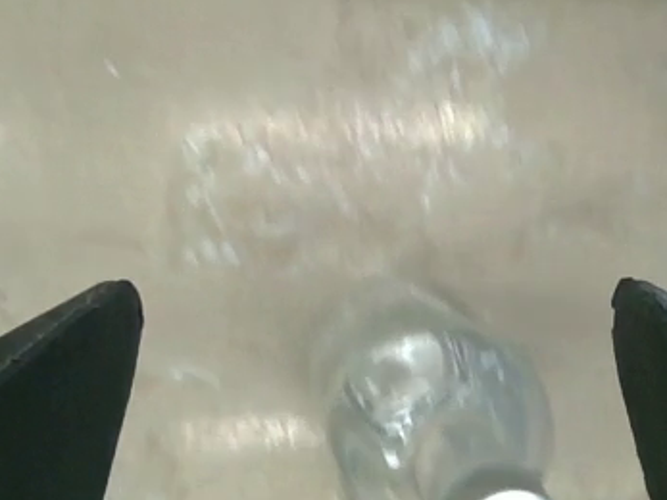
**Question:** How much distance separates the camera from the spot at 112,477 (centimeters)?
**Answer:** 45.9

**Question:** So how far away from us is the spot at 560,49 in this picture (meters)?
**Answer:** 0.457

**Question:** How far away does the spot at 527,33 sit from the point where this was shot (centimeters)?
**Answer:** 45.5

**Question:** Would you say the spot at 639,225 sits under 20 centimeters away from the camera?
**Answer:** no

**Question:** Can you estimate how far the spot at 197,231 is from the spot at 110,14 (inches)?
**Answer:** 4.9

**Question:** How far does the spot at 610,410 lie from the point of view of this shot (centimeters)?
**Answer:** 47.2

